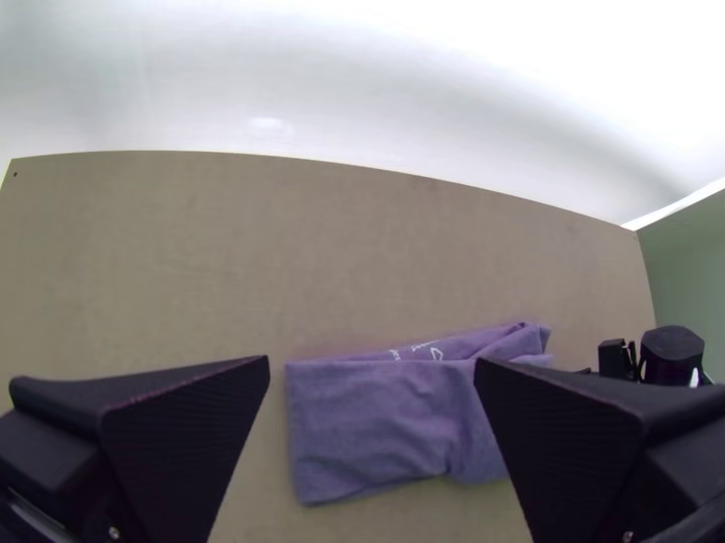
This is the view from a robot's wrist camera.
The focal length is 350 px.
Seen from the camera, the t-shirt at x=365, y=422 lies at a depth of 328 millimeters.
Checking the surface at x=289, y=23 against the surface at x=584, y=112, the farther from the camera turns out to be the surface at x=584, y=112.
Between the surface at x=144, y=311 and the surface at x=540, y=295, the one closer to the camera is the surface at x=144, y=311.
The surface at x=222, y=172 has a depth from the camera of 368 millimeters.
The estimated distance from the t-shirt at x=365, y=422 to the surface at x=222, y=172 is 317 millimeters.
